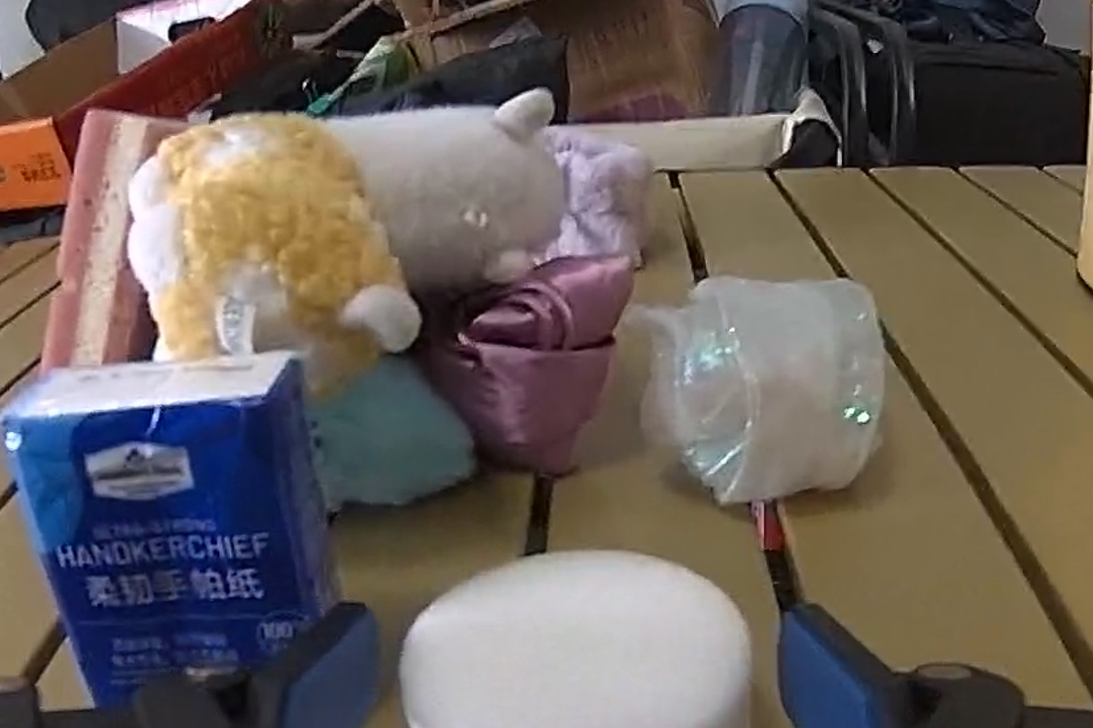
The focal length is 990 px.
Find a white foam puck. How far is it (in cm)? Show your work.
Position in the image: (575, 694)
Opposite edges: (409, 720), (748, 720)
Apparent size = 748 - 409 = 339 px
True size ≈ 5.6 cm
Depth = focal length × true size / apparent size = 990 × 5.6 / 339 = 16.4 cm
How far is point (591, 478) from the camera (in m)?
0.279
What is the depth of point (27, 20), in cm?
103.6
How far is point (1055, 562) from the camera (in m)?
0.219
